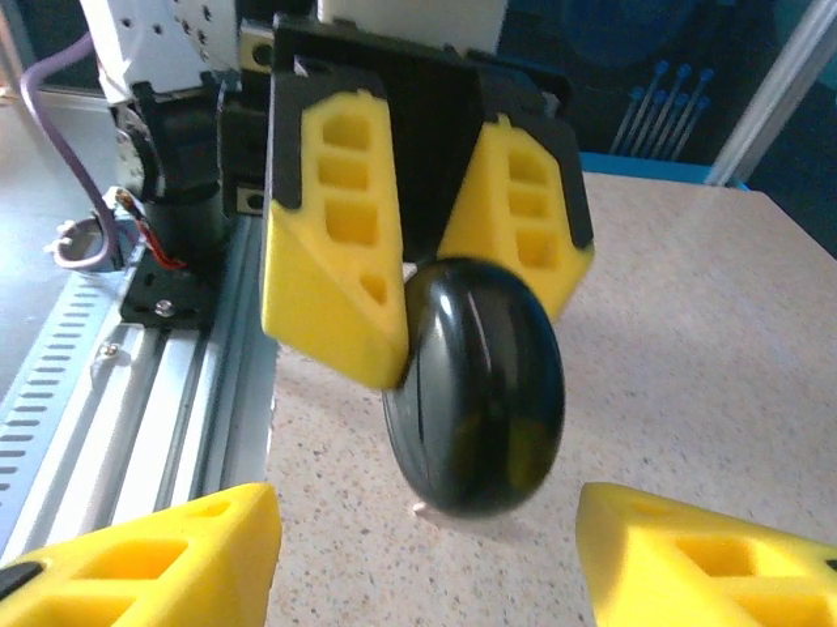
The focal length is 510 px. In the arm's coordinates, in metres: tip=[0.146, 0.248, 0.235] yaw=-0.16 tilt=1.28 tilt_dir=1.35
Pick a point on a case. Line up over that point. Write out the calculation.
Case: at (478, 385)
Going straight down, the gripper lands at: (428, 508)
Offset right in the image ≈ 0.002 m
Offset up in the image ≈ 0.006 m
Image right, in the arm's axes = (cos(yaw), sin(yaw)) = (cos(-0.16), sin(-0.16)) = (0.987, -0.159)
Image up, in the arm's axes = (-sin(yaw), cos(yaw)) = (0.159, 0.987)
Move = offset right × image right + offset up × image up = 0.002 × (0.987, -0.159) + 0.006 × (0.159, 0.987) = (0.003, 0.006) m
New position = tip + move = (0.146, 0.248) + (0.003, 0.006) = (0.149, 0.254) m
Length of the move = √(0.003² + 0.006²) = 0.007 m
Lined up already (within 0.02 m)? 0.007 < 0.02, so yes
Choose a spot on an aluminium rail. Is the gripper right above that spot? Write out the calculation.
Aluminium rail: at (157, 392)
Going straight down, the gripper lands at: (428, 508)
Offset right in the image ≈ -0.149 m
Offset up in the image ≈ 0.182 m
Image right, in the arm's axes = (cos(yaw), sin(yaw)) = (cos(-0.16), sin(-0.16)) = (0.987, -0.159)
Image up, in the arm's axes = (-sin(yaw), cos(yaw)) = (0.159, 0.987)
Move = offset right × image right + offset up × image up = -0.149 × (0.987, -0.159) + 0.182 × (0.159, 0.987) = (-0.118, 0.203) m
New position = tip + move = (0.146, 0.248) + (-0.118, 0.203) = (0.028, 0.451) m
Length of the move = √((-0.118)² + 0.203²) = 0.235 m
Lined up (within 0.02 m)? 0.235 ≥ 0.02, so no
